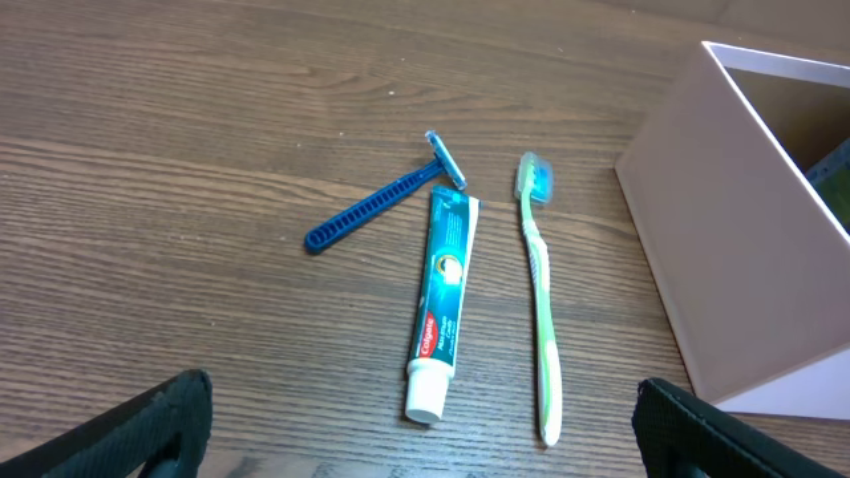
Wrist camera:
**Question:** Left or right of the claw is the blue razor?
**Answer:** Looks like left.

**Question:** Left or right of the claw is the box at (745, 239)?
**Answer:** Looks like right.

**Question:** Left or right of the claw is the toothpaste tube at (453, 205)?
**Answer:** Looks like right.

**Question:** How far in the gripper's pointing direction does the box lie beyond the fingertips?
**Answer:** 11.7 centimeters along the approach axis.

**Question:** How much more forward travel do the fingers need to be level with the toothpaste tube at (453, 205)?
**Answer:** Around 17.8 centimeters forward.

**Question:** How far is the blue razor in front of your fingers, counting only the direction they point?
**Answer:** About 16.3 centimeters.

